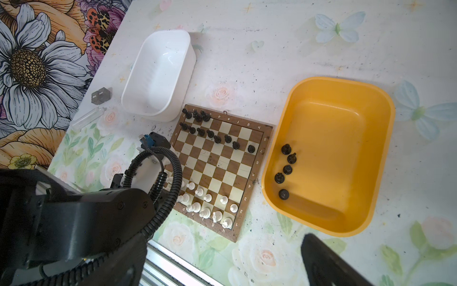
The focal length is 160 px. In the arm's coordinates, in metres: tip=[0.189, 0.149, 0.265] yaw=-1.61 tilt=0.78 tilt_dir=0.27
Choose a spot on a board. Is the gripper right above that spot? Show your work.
Board: at (222, 169)
Spot straight below the gripper: (258, 210)
Gap right in the picture ≈ -0.072 m
Gap up in the picture ≈ 0.081 m
Picture right, in the arm's axes = (cos(yaw), sin(yaw)) = (cos(-1.61), sin(-1.61)) = (-0.039, -0.999)
Picture up, in the arm's axes = (-sin(yaw), cos(yaw)) = (0.999, -0.039)
Move = gap right × picture right + gap up × picture up = -0.072 × (-0.039, -0.999) + 0.081 × (0.999, -0.039) = (0.084, 0.069) m
Goal = tip + move = (0.189, 0.149) + (0.084, 0.069) = (0.273, 0.218) m
Length of the move = √(0.084² + 0.069²) = 0.109 m
Lined up (within 0.02 m)? 0.109 ≥ 0.02, so no
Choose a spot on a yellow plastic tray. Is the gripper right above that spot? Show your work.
Yellow plastic tray: at (335, 125)
Spot straight below the gripper: (258, 210)
Gap right in the picture ≈ 0.165 m
Gap up in the picture ≈ 0.157 m
Picture right, in the arm's axes = (cos(yaw), sin(yaw)) = (cos(-1.61), sin(-1.61)) = (-0.039, -0.999)
Picture up, in the arm's axes = (-sin(yaw), cos(yaw)) = (0.999, -0.039)
Move = gap right × picture right + gap up × picture up = 0.165 × (-0.039, -0.999) + 0.157 × (0.999, -0.039) = (0.150, -0.171) m
Goal = tip + move = (0.189, 0.149) + (0.150, -0.171) = (0.339, -0.022) m
Length of the move = √(0.150² + (-0.171)²) = 0.227 m
Lined up (within 0.02 m)? 0.227 ≥ 0.02, so no
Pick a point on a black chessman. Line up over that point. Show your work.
Black chessman: at (186, 112)
Spot straight below the gripper: (258, 210)
Gap right in the picture ≈ -0.163 m
Gap up in the picture ≈ 0.218 m
Picture right, in the arm's axes = (cos(yaw), sin(yaw)) = (cos(-1.61), sin(-1.61)) = (-0.039, -0.999)
Picture up, in the arm's axes = (-sin(yaw), cos(yaw)) = (0.999, -0.039)
Move = gap right × picture right + gap up × picture up = -0.163 × (-0.039, -0.999) + 0.218 × (0.999, -0.039) = (0.224, 0.154) m
Goal = tip + move = (0.189, 0.149) + (0.224, 0.154) = (0.413, 0.303) m
Length of the move = √(0.224² + 0.154²) = 0.272 m
Lined up before moving (within 0.02 m)? 0.272 ≥ 0.02, so no
